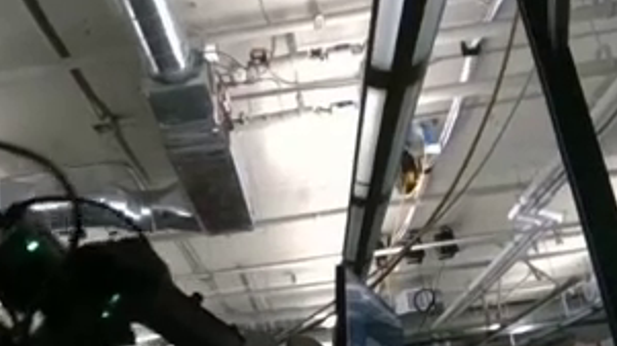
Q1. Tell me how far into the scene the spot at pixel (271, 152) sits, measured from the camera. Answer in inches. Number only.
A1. 138.3

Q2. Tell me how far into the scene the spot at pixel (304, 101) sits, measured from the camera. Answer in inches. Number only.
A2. 123.8

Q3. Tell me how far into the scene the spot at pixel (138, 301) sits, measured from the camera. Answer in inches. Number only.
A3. 22.1

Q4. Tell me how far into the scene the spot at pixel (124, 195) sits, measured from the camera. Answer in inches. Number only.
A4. 146.9

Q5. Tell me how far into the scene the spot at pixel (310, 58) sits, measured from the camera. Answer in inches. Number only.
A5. 115.7

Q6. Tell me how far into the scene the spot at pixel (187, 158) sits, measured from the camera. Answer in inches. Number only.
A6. 117.9

